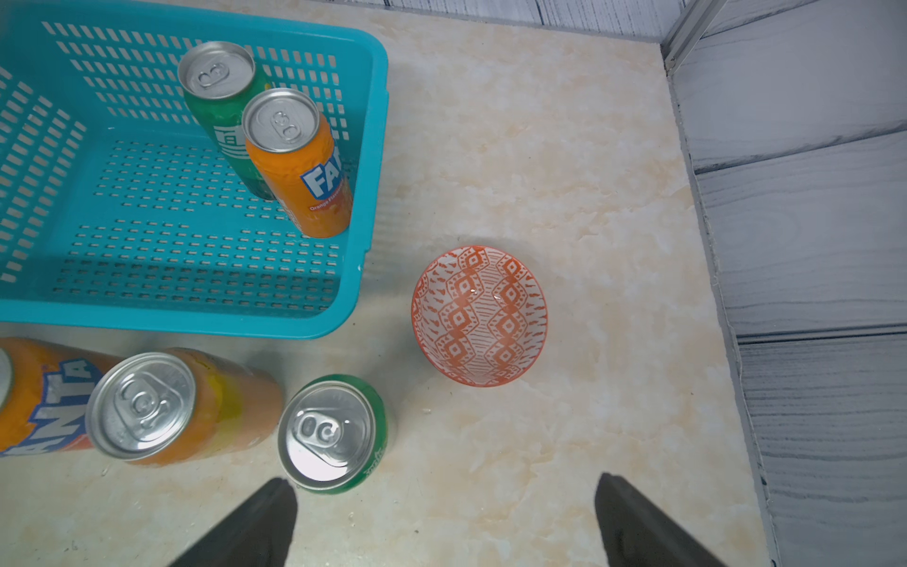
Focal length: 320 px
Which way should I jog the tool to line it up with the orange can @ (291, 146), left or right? left
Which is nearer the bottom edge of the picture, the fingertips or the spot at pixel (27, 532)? the spot at pixel (27, 532)
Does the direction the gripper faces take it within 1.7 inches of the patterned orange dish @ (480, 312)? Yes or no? no
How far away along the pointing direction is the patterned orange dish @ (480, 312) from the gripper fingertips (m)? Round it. 0.21 metres
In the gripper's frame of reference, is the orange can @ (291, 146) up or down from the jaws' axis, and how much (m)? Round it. 0.08 metres up
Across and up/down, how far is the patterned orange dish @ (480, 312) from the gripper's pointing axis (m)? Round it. 0.03 metres right, 0.06 metres down
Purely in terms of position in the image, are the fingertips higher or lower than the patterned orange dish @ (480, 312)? lower
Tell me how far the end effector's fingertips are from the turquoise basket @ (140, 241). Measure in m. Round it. 0.39 metres
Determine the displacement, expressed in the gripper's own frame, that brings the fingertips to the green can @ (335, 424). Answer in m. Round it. 0.07 metres left, 0.05 metres down, 0.07 metres forward
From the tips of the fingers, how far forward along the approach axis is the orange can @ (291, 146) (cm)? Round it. 18 centimetres
